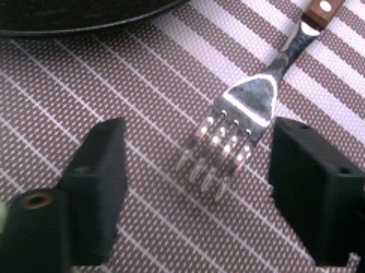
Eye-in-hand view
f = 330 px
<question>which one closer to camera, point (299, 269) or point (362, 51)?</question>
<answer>point (299, 269)</answer>
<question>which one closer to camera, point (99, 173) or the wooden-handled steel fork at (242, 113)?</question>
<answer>point (99, 173)</answer>
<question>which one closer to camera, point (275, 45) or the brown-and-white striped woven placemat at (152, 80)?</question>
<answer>the brown-and-white striped woven placemat at (152, 80)</answer>
